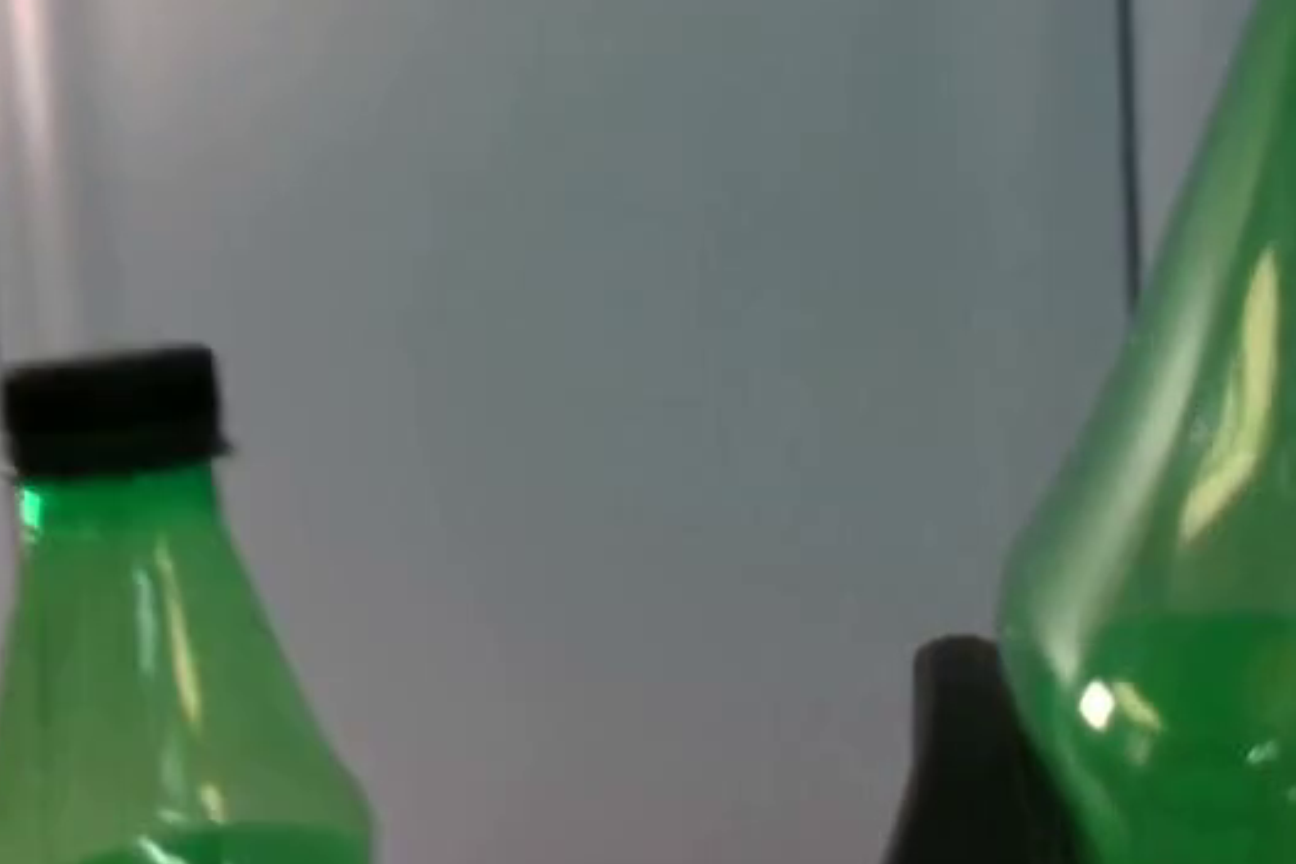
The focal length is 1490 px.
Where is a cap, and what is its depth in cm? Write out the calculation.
Position in the image: (126, 411)
Edges: (104, 354), (120, 476)
Span in pixels = sqrt((120 - 104)^2 + (476 - 354)^2) = 123 px
Real span ≈ 1.8 cm
Distance from the camera = focal length * real span / span in pixels = 1490 * 1.8 / 123 = 21.8 cm
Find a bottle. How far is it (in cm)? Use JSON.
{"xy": [158, 749], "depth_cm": 21.1}
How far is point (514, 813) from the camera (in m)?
0.418
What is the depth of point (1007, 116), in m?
0.368
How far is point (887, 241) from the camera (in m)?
0.379
